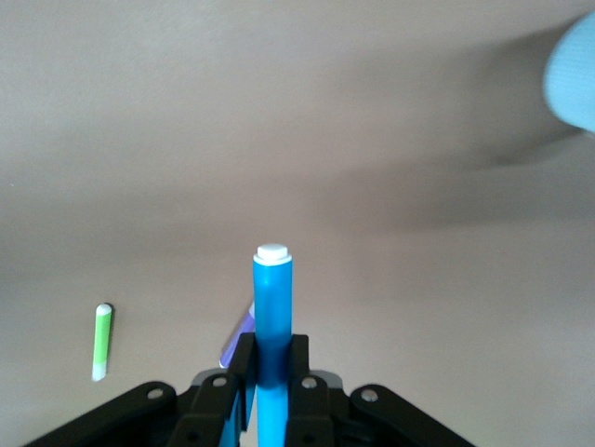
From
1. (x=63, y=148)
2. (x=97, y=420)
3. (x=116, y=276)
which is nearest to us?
(x=97, y=420)

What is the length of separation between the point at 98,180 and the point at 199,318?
0.181 metres

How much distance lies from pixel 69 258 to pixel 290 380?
366 millimetres

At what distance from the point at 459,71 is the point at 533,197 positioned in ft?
0.400

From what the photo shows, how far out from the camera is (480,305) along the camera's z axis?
349mm

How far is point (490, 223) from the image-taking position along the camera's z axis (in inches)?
12.11

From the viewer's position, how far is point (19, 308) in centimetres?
44.0

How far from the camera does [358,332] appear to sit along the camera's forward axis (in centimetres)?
38.5

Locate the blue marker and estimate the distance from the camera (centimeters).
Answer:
[274,326], 14.2 centimeters

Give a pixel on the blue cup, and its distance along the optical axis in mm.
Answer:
(571, 64), 238 mm

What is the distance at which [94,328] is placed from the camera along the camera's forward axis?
0.437 m

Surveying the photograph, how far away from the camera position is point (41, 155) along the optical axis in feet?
1.099

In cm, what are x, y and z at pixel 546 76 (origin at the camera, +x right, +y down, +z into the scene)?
(17.3, -10.4, 25.1)

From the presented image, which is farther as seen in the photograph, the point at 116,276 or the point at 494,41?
the point at 116,276

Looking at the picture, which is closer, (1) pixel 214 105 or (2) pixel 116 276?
(1) pixel 214 105

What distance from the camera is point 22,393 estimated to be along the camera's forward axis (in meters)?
0.526

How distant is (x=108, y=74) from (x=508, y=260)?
0.379 m

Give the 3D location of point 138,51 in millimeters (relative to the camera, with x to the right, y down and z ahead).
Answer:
(-127, -136, 280)

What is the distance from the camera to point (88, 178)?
33.9cm
